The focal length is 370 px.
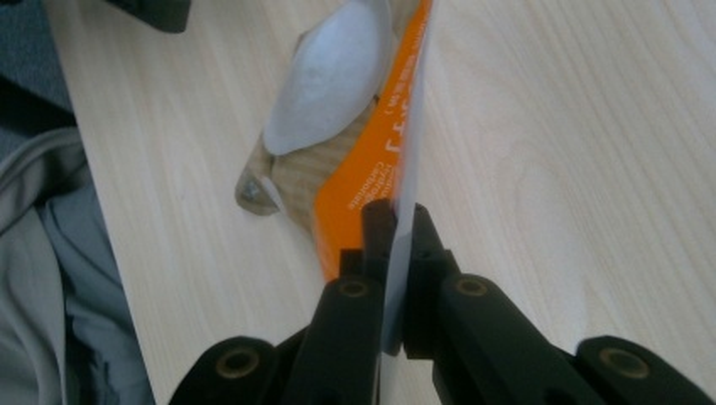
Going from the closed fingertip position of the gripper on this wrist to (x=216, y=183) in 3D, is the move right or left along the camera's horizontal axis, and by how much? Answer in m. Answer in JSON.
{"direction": "left", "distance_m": 0.096}

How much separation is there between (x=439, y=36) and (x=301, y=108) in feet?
0.30

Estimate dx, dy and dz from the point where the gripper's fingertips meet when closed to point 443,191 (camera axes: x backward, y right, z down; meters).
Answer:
(-0.096, 0.040, -0.013)

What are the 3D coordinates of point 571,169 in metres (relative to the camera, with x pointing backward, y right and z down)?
(-0.198, 0.116, -0.018)

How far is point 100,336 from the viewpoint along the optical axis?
0.885 ft

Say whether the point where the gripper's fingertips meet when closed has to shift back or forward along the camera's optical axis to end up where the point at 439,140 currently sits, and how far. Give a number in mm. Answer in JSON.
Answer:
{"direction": "forward", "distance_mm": 98}

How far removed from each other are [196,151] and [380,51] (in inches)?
5.06

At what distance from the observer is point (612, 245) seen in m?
0.19

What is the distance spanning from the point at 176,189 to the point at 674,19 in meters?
0.30

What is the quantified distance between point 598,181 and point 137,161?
0.28m

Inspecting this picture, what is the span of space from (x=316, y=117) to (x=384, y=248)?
0.464ft

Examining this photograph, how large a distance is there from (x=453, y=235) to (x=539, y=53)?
0.11m

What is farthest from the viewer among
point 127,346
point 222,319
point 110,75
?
point 127,346

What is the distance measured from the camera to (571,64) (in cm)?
20.3

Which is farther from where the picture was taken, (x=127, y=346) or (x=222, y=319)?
(x=127, y=346)

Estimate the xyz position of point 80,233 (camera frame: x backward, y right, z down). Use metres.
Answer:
(-0.298, -0.227, 0.026)

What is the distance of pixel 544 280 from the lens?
196mm

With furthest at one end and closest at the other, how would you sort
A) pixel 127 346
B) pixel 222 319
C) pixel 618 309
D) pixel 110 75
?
pixel 127 346, pixel 110 75, pixel 222 319, pixel 618 309

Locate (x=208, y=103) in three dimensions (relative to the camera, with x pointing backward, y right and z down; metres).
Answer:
(-0.233, -0.095, -0.063)

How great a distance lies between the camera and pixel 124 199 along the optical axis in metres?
0.23

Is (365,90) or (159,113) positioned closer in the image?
(365,90)

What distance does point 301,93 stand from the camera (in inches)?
8.36

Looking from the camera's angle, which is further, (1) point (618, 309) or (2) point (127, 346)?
(2) point (127, 346)

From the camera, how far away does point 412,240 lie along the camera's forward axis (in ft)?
0.29

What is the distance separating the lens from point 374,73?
20.5cm

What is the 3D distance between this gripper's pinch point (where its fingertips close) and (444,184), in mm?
105

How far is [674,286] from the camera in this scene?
18.6 centimetres
